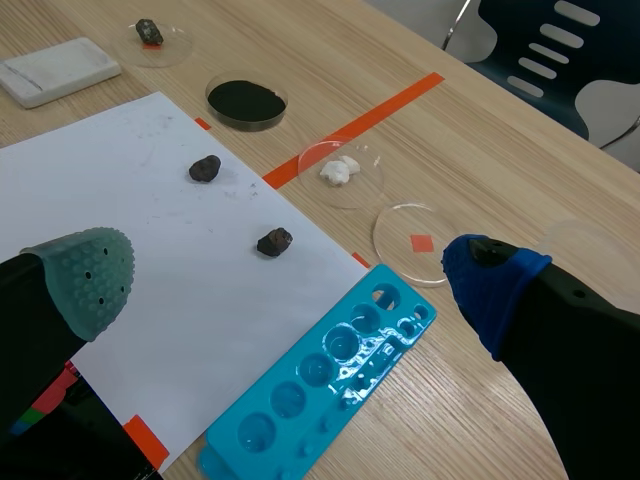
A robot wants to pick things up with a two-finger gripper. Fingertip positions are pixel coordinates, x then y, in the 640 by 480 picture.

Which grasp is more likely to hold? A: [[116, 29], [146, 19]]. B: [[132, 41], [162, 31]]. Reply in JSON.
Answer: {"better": "B", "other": "misses"}

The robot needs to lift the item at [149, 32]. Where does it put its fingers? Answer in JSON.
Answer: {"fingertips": [[133, 42], [163, 32]]}

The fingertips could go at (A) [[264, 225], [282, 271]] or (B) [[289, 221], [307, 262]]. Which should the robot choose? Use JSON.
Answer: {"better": "A", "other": "slips"}

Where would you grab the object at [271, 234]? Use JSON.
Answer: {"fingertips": [[268, 229], [282, 266]]}

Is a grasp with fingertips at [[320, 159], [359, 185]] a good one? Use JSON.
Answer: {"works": true}

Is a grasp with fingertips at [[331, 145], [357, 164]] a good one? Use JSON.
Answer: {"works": false, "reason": "slips"}

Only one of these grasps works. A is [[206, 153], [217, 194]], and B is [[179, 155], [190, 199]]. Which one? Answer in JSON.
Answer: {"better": "A", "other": "slips"}

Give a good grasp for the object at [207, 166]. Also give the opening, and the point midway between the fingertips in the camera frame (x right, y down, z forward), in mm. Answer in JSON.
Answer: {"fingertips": [[200, 155], [216, 193]], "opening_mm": 49, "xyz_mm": [-111, -60, 365]}

